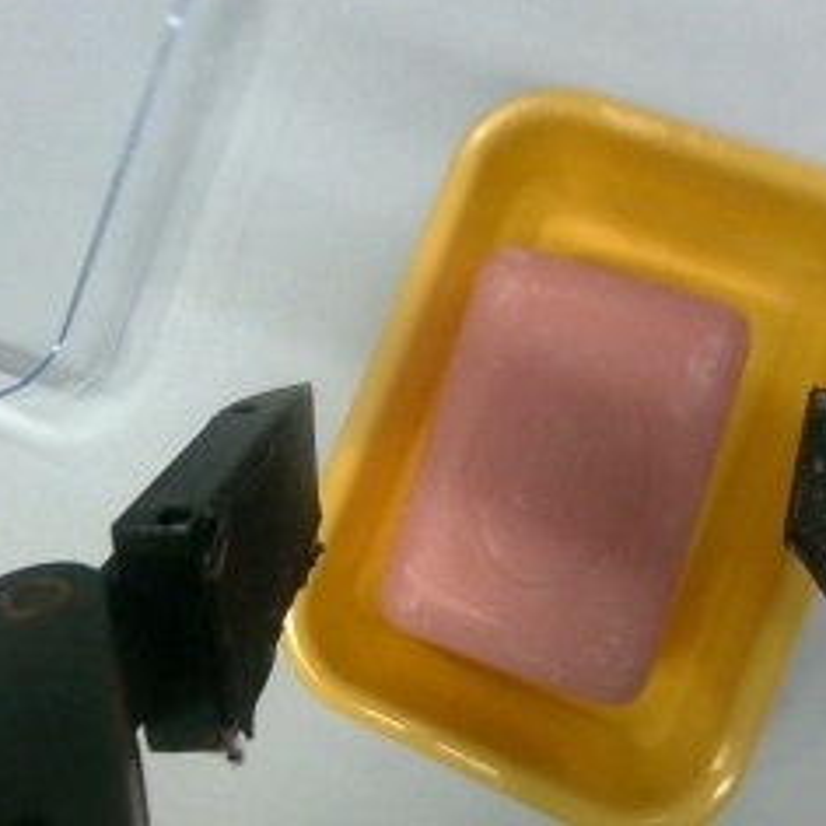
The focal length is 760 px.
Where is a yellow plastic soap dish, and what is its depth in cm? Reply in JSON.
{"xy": [596, 183], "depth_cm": 16.1}
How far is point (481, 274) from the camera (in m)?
0.145
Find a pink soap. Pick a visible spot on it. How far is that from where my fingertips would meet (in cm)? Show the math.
Where the fingertips would meet: pixel (537, 464), depth ~ 11.2 cm
Pink soap: pixel (596, 362), depth ~ 13.8 cm
Forward = object depth - fingertip depth = 13.8 - 11.2 = 2.6 cm
Right of the fingertips ~ 1.3 cm
Down from the fingertips ~ -1.7 cm
Distance = sqrt(forward**2 + right**2 + down**2) = sqrt(2.6**2 + 1.3**2 + (-1.7)**2) = 3.4 cm
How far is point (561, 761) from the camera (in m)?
0.145
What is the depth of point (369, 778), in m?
0.180
